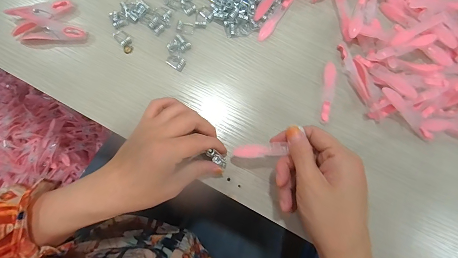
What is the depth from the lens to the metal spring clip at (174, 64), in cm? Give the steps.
Edges: (168, 56), (184, 67)
Physical span across the line of sight ≈ 2.4 cm
Span in the image = √((184 - 168)² + (67 - 56)²) = 19 px
Focal length ≈ 260 px
Distance = focal length × physical span / span in the image = 260 × 2.4 / 19 = 32.8 cm
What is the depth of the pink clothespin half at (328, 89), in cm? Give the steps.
Edges: (331, 62), (325, 123)
Physical span across the line of sight ≈ 7.3 cm
Span in the image = √((331 - 325)² + (123 - 62)²) = 61 px
Distance = focal length × physical span / span in the image = 260 × 7.3 / 61 = 31.1 cm
